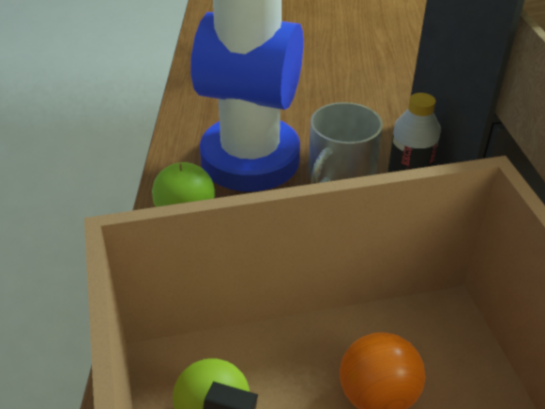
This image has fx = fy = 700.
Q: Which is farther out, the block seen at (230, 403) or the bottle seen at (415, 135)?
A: the bottle
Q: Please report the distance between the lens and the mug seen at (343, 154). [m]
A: 0.854 m
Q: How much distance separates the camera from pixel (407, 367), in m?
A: 0.616 m
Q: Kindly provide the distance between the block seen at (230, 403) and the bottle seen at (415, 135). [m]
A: 0.420 m
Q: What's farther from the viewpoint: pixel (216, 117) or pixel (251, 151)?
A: pixel (216, 117)
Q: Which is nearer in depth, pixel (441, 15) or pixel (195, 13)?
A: pixel (441, 15)
